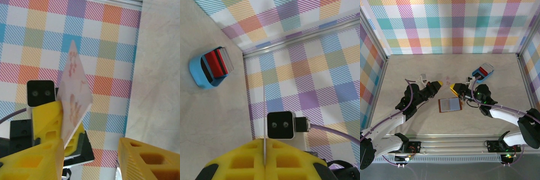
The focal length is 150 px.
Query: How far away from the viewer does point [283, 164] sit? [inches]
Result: 2.8 inches
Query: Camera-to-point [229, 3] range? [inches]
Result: 22.1 inches
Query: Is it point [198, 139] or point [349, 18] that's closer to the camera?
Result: point [198, 139]
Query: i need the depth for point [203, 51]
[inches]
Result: 19.5 inches
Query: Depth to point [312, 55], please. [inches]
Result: 32.3 inches
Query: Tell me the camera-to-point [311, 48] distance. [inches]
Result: 32.7 inches
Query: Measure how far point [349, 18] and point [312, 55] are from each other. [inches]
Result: 9.9 inches
